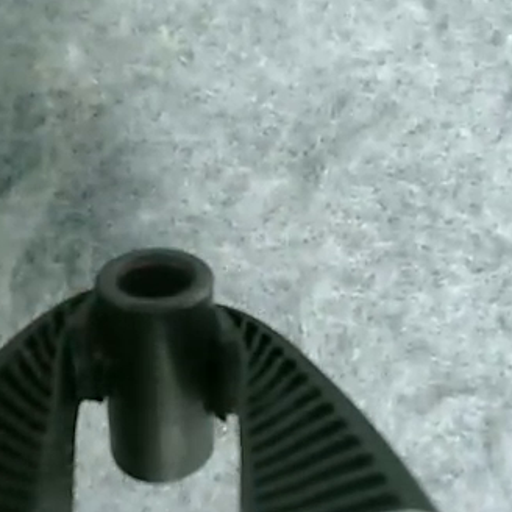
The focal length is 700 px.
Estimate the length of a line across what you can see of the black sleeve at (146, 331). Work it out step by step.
Actual span ≈ 4.0 cm
Edge pixels: (118, 258), (200, 466)
Span in pixels = √((200 - 118)² + (466 - 258)²) = 224 px
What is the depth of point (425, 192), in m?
0.192
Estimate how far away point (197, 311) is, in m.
0.111
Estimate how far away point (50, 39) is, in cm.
19.0
